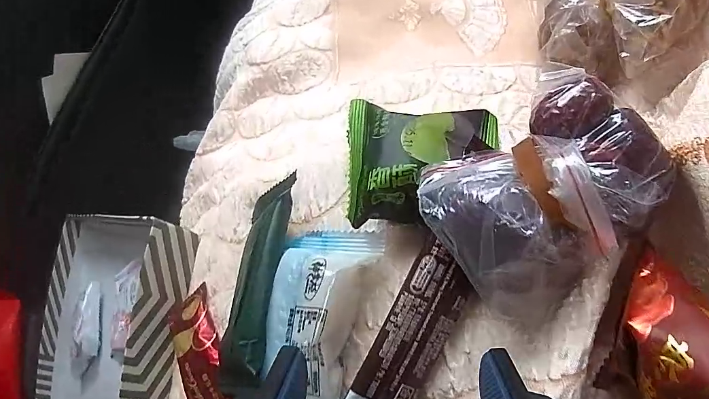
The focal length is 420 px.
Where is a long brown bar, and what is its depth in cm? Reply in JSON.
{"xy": [397, 345], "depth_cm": 13.9}
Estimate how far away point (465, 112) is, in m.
0.163
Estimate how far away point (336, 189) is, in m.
0.191
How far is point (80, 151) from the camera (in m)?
0.360
